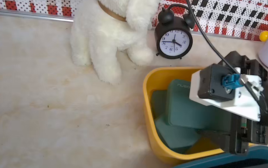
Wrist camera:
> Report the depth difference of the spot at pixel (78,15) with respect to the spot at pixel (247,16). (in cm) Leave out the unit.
-20.0
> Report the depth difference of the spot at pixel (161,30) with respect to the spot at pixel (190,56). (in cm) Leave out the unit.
-6.8
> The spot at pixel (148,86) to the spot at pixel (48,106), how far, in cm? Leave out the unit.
16.6
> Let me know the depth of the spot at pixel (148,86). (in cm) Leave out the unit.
33.7
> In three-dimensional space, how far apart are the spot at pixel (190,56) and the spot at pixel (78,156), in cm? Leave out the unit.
33.8
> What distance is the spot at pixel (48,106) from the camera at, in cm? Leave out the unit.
35.0
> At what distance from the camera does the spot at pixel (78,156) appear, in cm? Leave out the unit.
30.5
